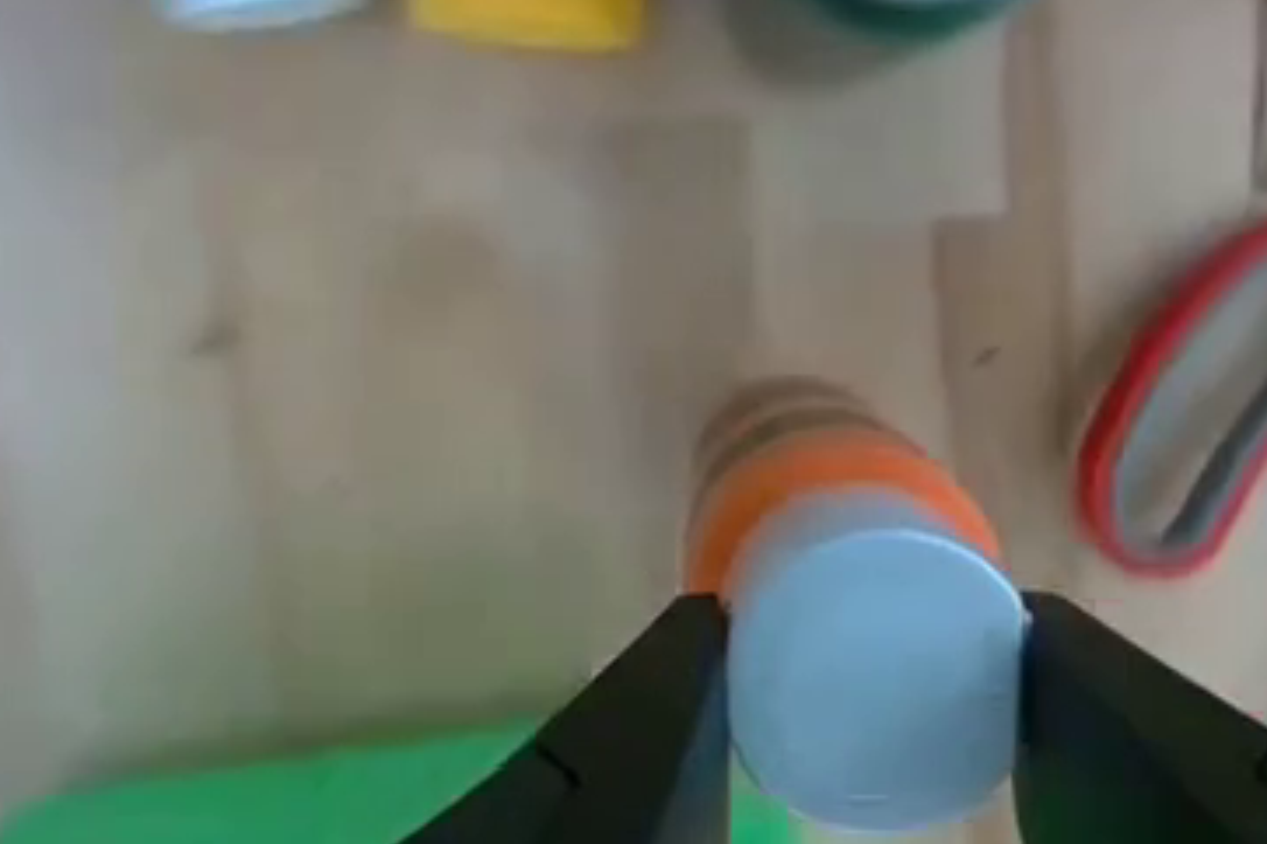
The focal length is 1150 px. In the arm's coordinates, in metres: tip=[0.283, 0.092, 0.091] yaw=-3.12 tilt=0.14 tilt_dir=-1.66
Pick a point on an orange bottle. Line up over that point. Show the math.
Orange bottle: pixel (852, 628)
Going straight down, the gripper lands at: (887, 664)
Error right in the image ≈ -0.004 m
Error up in the image ≈ 0.008 m
Image right, in the arm's axes = (cos(yaw), sin(yaw)) = (cos(-3.12), sin(-3.12)) = (-1.000, -0.022)
Image up, in the arm's axes = (-sin(yaw), cos(yaw)) = (0.022, -1.000)
Move = error right × image right + error up × image up = -0.004 × (-1.000, -0.022) + 0.008 × (0.022, -1.000) = (0.004, -0.008) m
New position = tip + move = (0.283, 0.092) + (0.004, -0.008) = (0.287, 0.084) m
Distance to move = √(0.004² + (-0.008)²) = 0.009 m
Lined up to begin with (within 0.02 m)? 0.009 < 0.02, so yes
